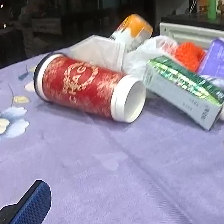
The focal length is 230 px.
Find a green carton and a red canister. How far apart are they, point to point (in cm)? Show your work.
Green carton: pixel (185, 93), depth ≈ 29.5 cm
Red canister: pixel (88, 91), depth ≈ 30.6 cm
Offset across the image ≈ 13.0 cm
Depth offset = 30.6 - 29.5 = 1.1 cm
Distance = sqrt(offset across the image^2 + depth offset^2) = sqrt(13.0^2 + 1.1^2) = 13.0 cm
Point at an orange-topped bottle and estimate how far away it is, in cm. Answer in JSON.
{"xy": [133, 32], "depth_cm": 40.6}
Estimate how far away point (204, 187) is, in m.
0.214
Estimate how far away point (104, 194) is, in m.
0.212
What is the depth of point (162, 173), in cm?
23.5
